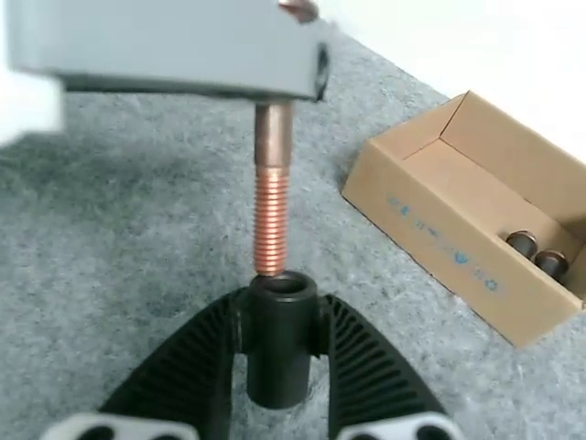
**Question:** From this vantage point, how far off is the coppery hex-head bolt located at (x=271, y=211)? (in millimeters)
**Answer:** approx. 112 millimeters

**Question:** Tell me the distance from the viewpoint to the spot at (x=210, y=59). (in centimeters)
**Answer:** approx. 6.5 centimeters

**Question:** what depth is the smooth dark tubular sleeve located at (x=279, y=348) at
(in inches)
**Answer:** approx. 4.4 inches

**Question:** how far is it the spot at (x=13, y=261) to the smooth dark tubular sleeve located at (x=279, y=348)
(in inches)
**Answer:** approx. 6.4 inches

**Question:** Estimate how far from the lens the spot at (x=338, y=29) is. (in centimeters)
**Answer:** approx. 50.0 centimeters

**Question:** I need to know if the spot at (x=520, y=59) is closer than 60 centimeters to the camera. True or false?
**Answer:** true

